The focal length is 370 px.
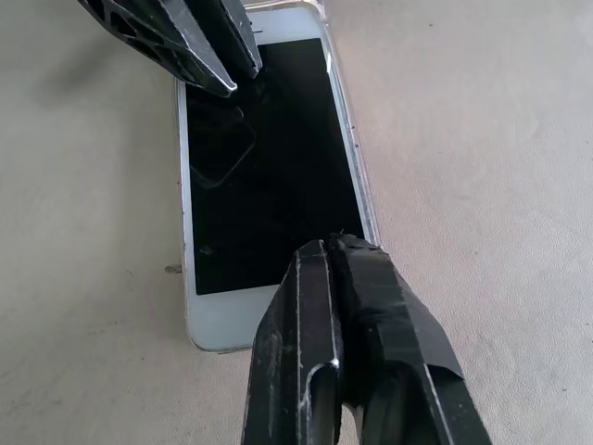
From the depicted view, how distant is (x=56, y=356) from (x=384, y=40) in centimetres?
15.4

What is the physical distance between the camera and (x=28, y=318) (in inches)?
4.37

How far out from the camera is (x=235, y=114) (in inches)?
4.68

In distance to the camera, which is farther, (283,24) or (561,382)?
(283,24)

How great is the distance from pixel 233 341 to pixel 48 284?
0.07 metres

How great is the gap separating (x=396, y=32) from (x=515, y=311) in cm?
10.7

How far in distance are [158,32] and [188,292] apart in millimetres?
75

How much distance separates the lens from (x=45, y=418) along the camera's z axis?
10.2 centimetres

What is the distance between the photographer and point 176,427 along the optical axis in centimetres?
10.0

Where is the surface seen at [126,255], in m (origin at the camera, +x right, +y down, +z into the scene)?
(-0.052, 0.011, 0.115)

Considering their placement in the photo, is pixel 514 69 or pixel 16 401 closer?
pixel 16 401

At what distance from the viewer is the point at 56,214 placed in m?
0.12

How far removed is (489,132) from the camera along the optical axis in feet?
0.41

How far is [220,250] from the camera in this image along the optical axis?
104mm

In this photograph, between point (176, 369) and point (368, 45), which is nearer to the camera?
point (176, 369)

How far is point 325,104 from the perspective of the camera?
123 millimetres

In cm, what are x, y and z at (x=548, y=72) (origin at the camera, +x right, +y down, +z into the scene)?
(9.3, -5.4, 13.1)

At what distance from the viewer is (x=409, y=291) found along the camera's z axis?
0.07 m

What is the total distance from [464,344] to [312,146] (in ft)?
0.25

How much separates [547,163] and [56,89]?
6.90 inches

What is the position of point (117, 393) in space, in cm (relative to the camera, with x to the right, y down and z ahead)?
(-5.0, 4.9, 10.4)
